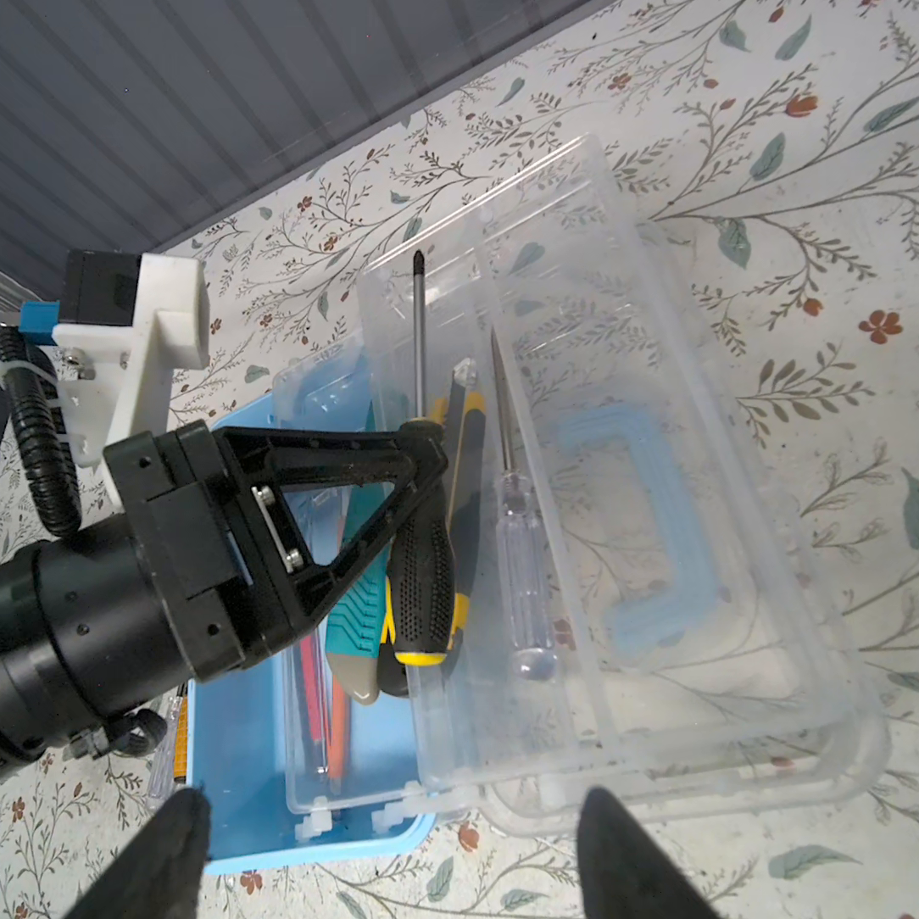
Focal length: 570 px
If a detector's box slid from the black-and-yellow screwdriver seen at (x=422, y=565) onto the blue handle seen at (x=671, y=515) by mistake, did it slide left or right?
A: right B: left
A
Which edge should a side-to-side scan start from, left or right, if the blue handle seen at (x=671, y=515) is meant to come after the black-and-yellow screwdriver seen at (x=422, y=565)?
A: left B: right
A
